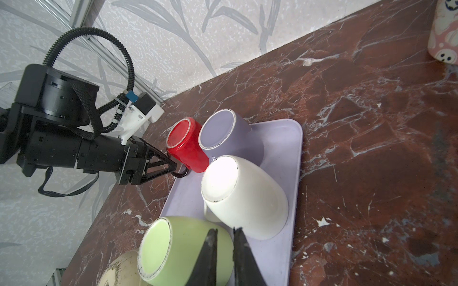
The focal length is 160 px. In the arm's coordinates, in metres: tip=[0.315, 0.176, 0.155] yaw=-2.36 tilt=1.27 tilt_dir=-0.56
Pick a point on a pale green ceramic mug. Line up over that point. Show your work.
Pale green ceramic mug: at (172, 241)
Spot straight below the gripper: (295, 265)
Gap right in the picture ~ -0.091 m
Gap up in the picture ~ 0.016 m
Picture right, in the arm's axes = (cos(yaw), sin(yaw)) = (cos(-2.36), sin(-2.36)) = (-0.710, -0.704)
Picture up, in the arm's axes = (-sin(yaw), cos(yaw)) = (0.704, -0.710)
Move = gap right * picture right + gap up * picture up = -0.091 * (-0.710, -0.704) + 0.016 * (0.704, -0.710) = (0.076, 0.053) m
New position = tip + move = (0.315, 0.176) + (0.076, 0.053) = (0.391, 0.229) m
Length of the move = sqrt(0.076**2 + 0.053**2) = 0.093 m
Lined up to begin with (within 0.02 m)? 0.093 >= 0.02, so no
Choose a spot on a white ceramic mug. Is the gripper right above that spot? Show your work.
White ceramic mug: at (244, 197)
Spot straight below the gripper: (295, 265)
Gap right in the picture ~ -0.009 m
Gap up in the picture ~ 0.044 m
Picture right, in the arm's axes = (cos(yaw), sin(yaw)) = (cos(-2.36), sin(-2.36)) = (-0.710, -0.704)
Picture up, in the arm's axes = (-sin(yaw), cos(yaw)) = (0.704, -0.710)
Move = gap right * picture right + gap up * picture up = -0.009 * (-0.710, -0.704) + 0.044 * (0.704, -0.710) = (0.037, -0.025) m
New position = tip + move = (0.315, 0.176) + (0.037, -0.025) = (0.352, 0.151) m
Length of the move = sqrt(0.037**2 + (-0.025)**2) = 0.045 m
Lined up (within 0.02 m)? 0.045 >= 0.02, so no
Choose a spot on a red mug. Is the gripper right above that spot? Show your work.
Red mug: at (183, 148)
Spot straight below the gripper: (295, 265)
Gap right in the picture ~ -0.131 m
Gap up in the picture ~ 0.172 m
Picture right, in the arm's axes = (cos(yaw), sin(yaw)) = (cos(-2.36), sin(-2.36)) = (-0.710, -0.704)
Picture up, in the arm's axes = (-sin(yaw), cos(yaw)) = (0.704, -0.710)
Move = gap right * picture right + gap up * picture up = -0.131 * (-0.710, -0.704) + 0.172 * (0.704, -0.710) = (0.214, -0.030) m
New position = tip + move = (0.315, 0.176) + (0.214, -0.030) = (0.529, 0.146) m
Length of the move = sqrt(0.214**2 + (-0.030)**2) = 0.216 m
Lined up (within 0.02 m)? 0.216 >= 0.02, so no
